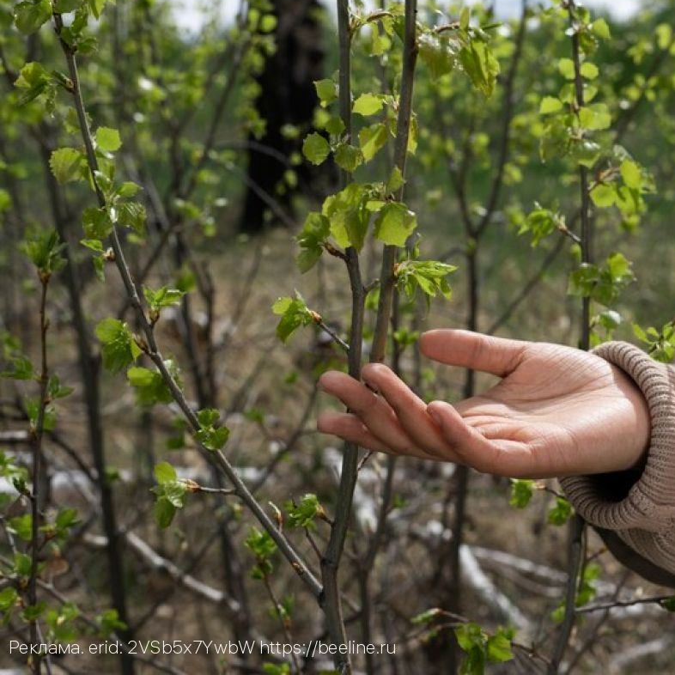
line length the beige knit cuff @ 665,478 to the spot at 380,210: 0.216 meters.
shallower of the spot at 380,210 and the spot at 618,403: The spot at 380,210.
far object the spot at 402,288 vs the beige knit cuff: The beige knit cuff.
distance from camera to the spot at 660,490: 0.722 meters.
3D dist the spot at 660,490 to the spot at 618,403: 0.049 meters.
